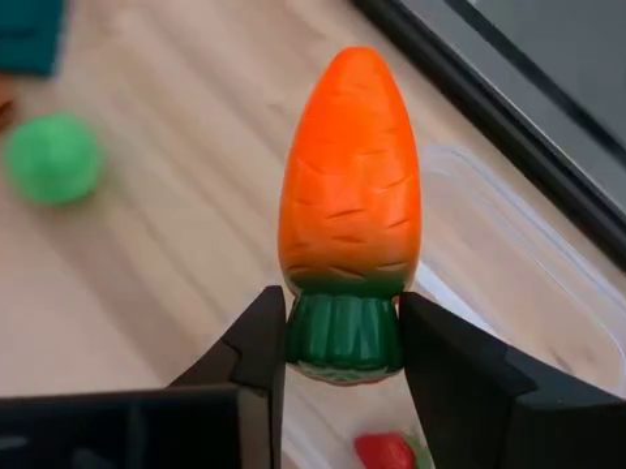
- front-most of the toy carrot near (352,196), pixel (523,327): toy carrot near (352,196)
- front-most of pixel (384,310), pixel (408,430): pixel (384,310)
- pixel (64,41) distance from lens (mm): 288
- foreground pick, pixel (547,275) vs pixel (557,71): pixel (547,275)
